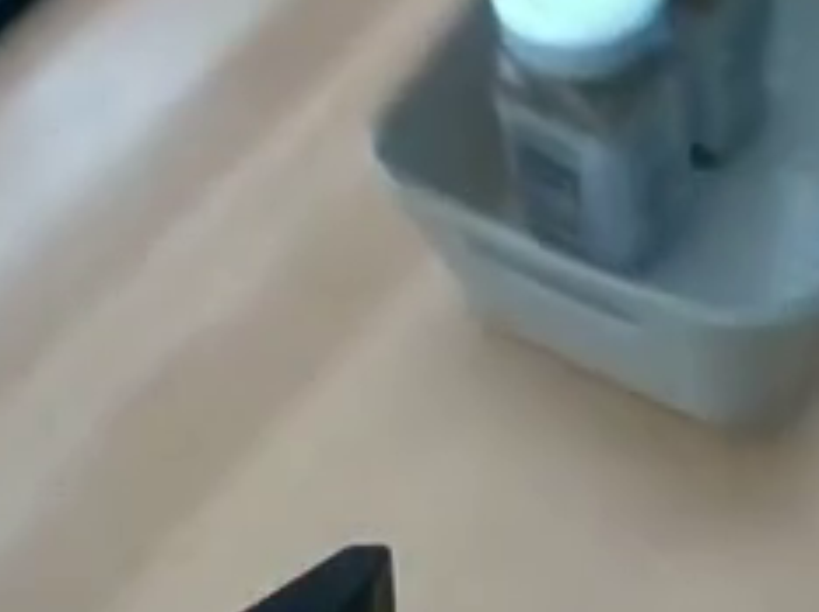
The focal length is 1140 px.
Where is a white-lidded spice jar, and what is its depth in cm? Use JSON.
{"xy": [589, 99], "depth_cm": 30.0}
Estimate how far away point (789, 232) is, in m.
0.390
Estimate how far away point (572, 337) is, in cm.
34.1
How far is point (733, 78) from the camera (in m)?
0.361
